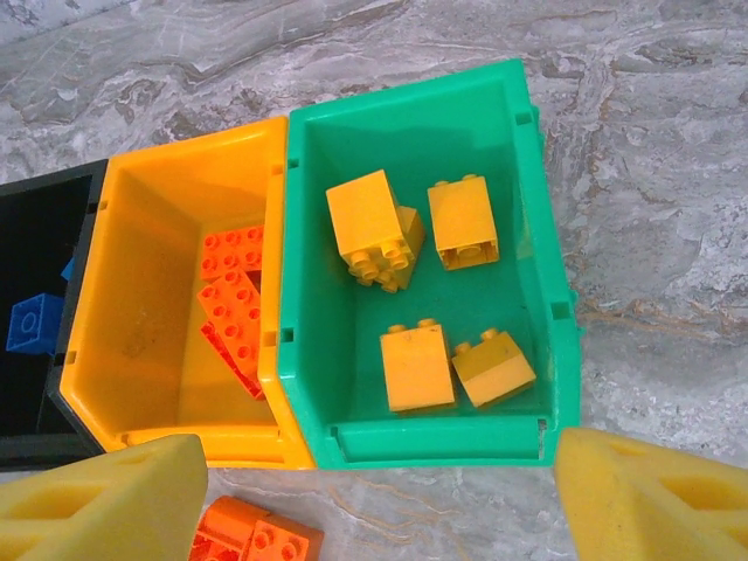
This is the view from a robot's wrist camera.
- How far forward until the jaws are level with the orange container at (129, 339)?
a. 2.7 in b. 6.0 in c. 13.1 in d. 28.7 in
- b.
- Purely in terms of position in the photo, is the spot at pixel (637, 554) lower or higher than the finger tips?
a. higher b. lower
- b.
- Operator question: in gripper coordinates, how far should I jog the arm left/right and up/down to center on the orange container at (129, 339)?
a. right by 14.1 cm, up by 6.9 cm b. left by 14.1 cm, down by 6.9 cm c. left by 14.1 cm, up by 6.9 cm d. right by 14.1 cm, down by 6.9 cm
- b.
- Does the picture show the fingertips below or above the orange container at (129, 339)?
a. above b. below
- b.
